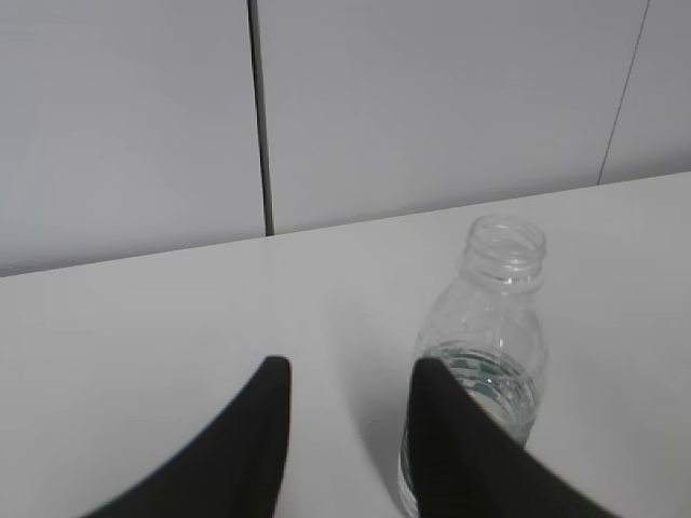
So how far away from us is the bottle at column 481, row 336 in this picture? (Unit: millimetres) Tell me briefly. The estimated depth of the bottle at column 481, row 336 from the camera is 217 mm.
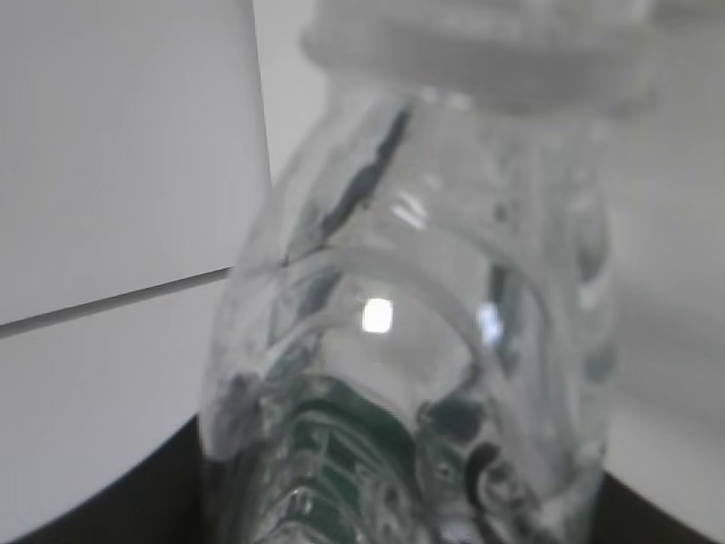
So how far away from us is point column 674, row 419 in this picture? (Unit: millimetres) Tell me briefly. The estimated depth of point column 674, row 419 from the camera is 207 mm.
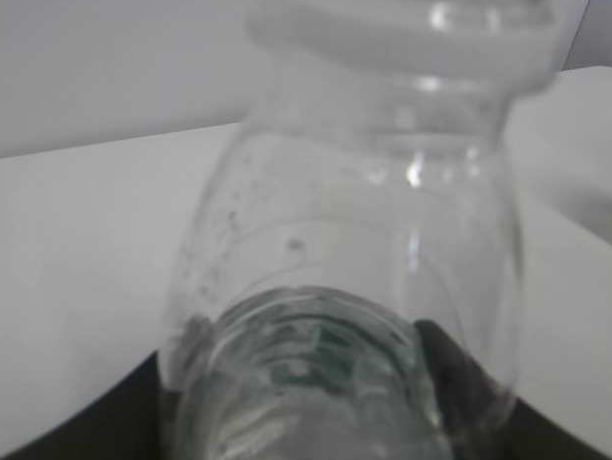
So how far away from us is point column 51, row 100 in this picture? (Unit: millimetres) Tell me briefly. The estimated depth of point column 51, row 100 from the camera is 327 mm.
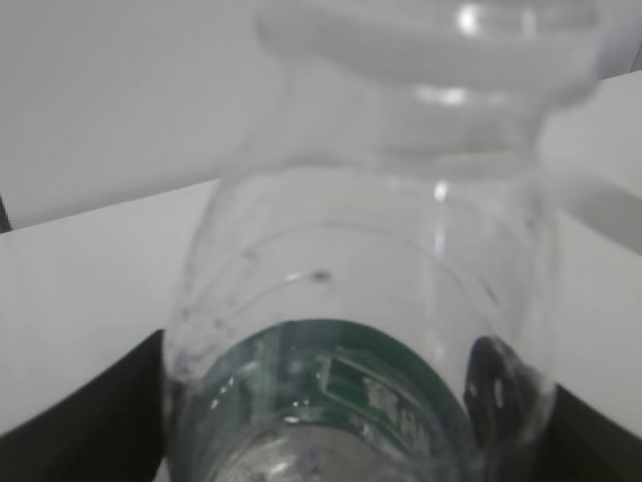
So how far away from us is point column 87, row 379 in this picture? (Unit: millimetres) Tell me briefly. The estimated depth of point column 87, row 379 from the camera is 193 mm.
